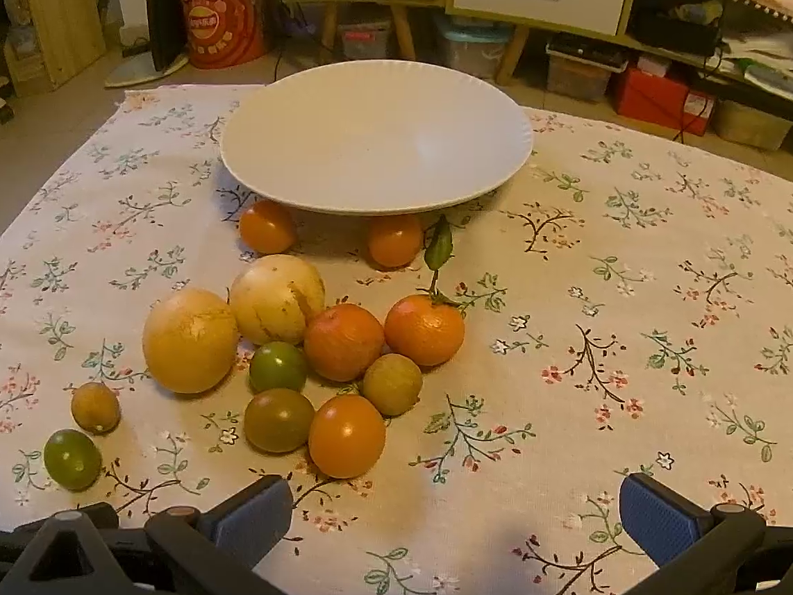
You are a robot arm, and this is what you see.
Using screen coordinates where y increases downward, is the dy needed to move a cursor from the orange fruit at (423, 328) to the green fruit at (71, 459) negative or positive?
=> Positive
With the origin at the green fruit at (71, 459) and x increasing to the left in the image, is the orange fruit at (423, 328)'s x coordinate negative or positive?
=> Negative
